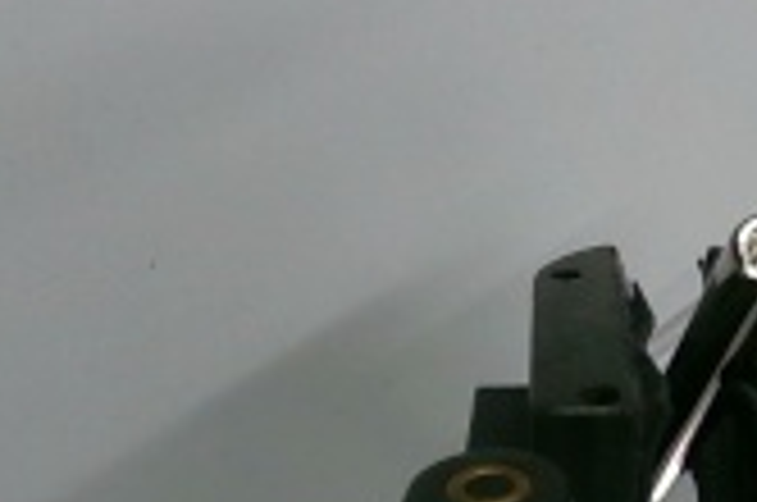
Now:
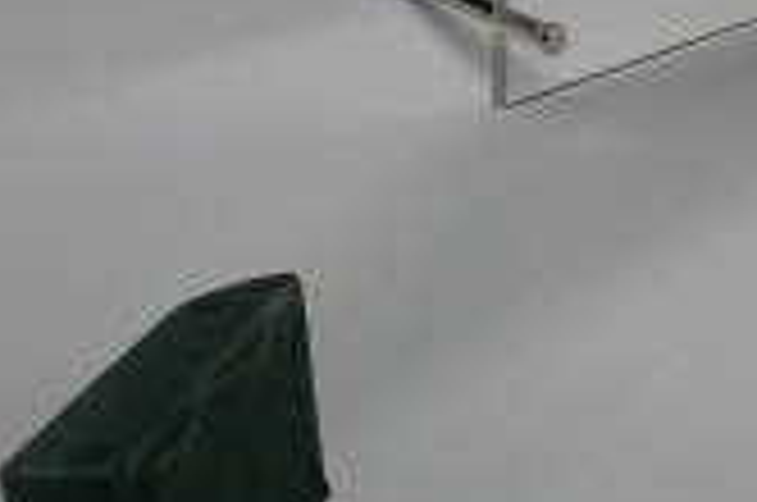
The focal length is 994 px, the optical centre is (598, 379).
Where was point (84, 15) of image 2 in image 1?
out of view
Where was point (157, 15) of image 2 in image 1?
out of view
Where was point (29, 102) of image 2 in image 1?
out of view
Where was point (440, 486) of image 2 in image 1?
out of view
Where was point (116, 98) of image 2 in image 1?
out of view
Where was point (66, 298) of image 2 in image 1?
out of view
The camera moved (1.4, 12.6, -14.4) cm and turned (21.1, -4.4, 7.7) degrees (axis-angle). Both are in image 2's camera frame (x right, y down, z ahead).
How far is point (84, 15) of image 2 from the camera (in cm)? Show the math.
In image 1: out of view, so can't triangulate
Estimated depth ≈ 24.5 cm
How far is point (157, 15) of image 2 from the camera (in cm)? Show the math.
In image 1: out of view, so can't triangulate
Estimated depth ≈ 25.2 cm
